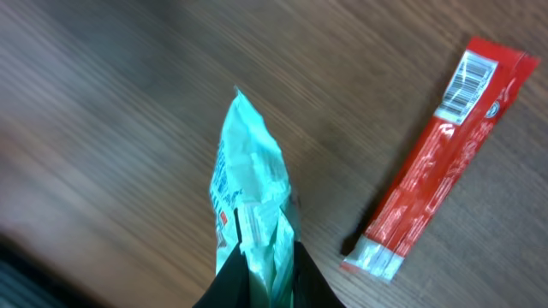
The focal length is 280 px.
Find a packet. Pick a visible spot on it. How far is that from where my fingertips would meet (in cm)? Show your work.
Where the fingertips would meet: pixel (270, 255), depth: about 9.5 cm
Packet: pixel (495, 68), depth: about 13.2 cm
Ahead = object depth - fingertip depth = 13.2 - 9.5 = 3.7 cm
Right of the fingertips: about 10.8 cm
Down from the fingertips: about -7.6 cm
Straight-line distance = sqrt(ahead^2 + right^2 + down^2) = sqrt(3.7^2 + 10.8^2 + (-7.6)^2) = 13.7 cm
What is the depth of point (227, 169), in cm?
8.8
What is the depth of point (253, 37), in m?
0.154
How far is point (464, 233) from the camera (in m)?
0.165
